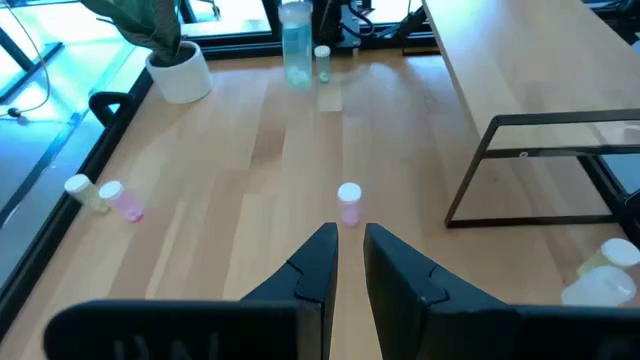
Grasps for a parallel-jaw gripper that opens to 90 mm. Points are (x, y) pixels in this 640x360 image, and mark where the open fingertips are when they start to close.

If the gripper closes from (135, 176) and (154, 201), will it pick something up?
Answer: No

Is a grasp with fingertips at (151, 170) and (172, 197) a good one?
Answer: No

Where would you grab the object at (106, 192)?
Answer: [[106, 215], [139, 190]]

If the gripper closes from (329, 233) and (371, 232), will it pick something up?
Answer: No

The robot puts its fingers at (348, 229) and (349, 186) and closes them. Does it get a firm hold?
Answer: Yes

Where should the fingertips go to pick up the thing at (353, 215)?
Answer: [[329, 207], [369, 206]]

